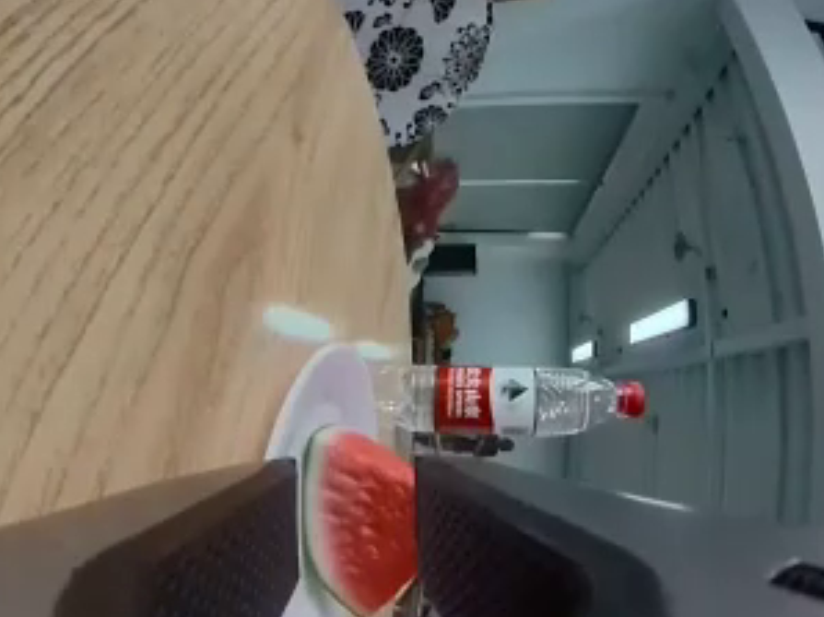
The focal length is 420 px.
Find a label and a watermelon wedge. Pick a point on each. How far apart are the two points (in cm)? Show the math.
Label: pixel (474, 397), depth: about 33.3 cm
Watermelon wedge: pixel (358, 491), depth: about 15.5 cm
Gap across the image: about 9.7 cm
Depth gap = 33.3 - 15.5 = 17.8 cm
Total distance = sqrt(gap across the image^2 + depth gap^2) = sqrt(9.7^2 + 17.8^2) = 20.3 cm
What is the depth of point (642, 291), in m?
3.319
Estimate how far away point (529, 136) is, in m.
3.390
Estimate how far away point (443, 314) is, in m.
4.515
